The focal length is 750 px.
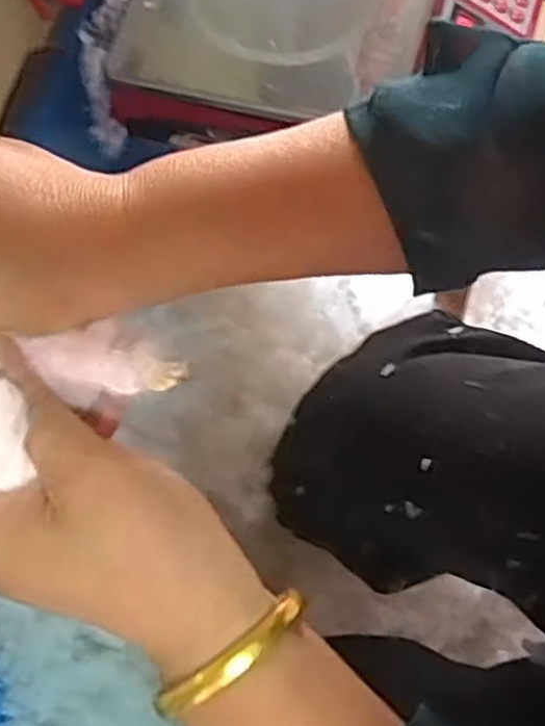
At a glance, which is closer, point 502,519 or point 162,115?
point 502,519

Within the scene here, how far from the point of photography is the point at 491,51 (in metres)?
0.267

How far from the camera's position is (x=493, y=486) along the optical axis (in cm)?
41.7

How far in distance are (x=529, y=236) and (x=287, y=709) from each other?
0.197m

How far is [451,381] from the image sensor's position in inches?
17.59

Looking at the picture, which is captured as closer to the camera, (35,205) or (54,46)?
(35,205)

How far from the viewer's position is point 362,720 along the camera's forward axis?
27.7 centimetres

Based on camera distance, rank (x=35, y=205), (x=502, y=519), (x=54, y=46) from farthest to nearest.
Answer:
(x=54, y=46), (x=502, y=519), (x=35, y=205)

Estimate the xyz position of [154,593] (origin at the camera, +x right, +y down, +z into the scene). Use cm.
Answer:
(-3.8, 7.5, 26.1)

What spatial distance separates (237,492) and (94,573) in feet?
1.397

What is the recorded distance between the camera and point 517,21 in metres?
0.601

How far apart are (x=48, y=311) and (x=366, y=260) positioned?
0.114 metres

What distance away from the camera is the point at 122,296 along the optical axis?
0.884 ft

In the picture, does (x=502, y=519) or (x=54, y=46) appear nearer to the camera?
(x=502, y=519)

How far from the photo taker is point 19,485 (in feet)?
0.863

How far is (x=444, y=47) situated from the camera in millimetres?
271

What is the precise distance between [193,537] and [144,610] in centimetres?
2.8

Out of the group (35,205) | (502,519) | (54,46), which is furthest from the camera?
(54,46)

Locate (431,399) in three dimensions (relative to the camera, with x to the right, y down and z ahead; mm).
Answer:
(95, 21, 439)

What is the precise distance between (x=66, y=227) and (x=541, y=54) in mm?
182

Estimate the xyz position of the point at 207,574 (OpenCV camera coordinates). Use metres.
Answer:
(-0.021, 0.071, 0.266)

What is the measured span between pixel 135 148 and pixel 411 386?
1.140ft

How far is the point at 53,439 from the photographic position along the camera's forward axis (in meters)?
0.259
